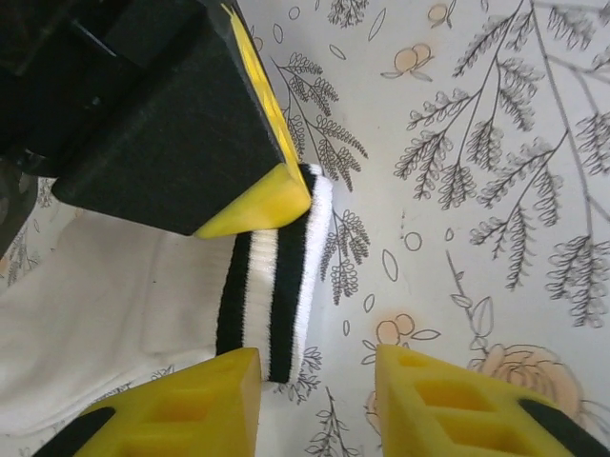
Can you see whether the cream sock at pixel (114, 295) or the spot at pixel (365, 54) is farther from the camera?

Farther: the cream sock at pixel (114, 295)

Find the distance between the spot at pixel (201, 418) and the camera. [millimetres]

71 mm from the camera.

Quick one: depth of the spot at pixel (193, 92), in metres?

0.077 m or so.

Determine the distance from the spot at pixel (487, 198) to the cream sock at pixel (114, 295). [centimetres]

It's about 16.4 cm.

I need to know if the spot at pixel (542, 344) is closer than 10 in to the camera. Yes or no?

Yes

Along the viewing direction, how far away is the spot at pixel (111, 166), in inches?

Around 3.3 in.

